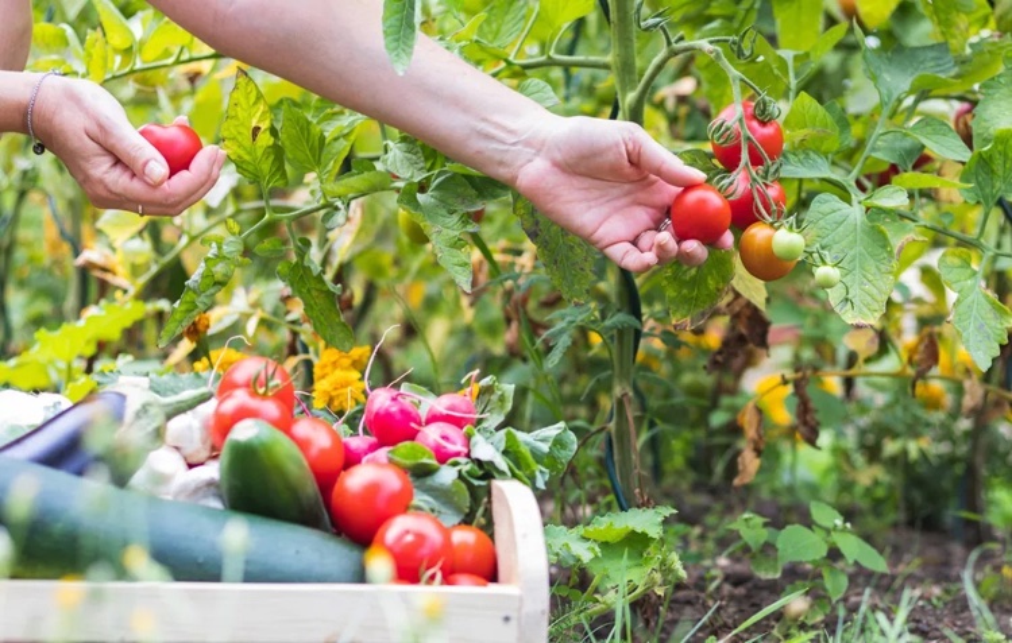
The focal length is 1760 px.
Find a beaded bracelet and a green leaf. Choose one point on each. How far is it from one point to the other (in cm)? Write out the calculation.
Beaded bracelet: at (31, 108), depth ≈ 144.3 cm
Green leaf: at (853, 258), depth ≈ 139.7 cm
Difference in the image plane ≈ 67.7 cm
Depth difference = 144.3 − 139.7 = 4.6 cm
Distance = √(difference in the image plane² + depth difference²) = √(67.7² + 4.6²) = 67.9 cm
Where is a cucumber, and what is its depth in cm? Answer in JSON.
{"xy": [269, 476], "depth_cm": 116.9}
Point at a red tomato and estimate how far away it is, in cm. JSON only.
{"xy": [417, 545], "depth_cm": 115.7}
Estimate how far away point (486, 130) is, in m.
1.444
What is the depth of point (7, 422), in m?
1.322
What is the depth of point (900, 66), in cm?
157.7
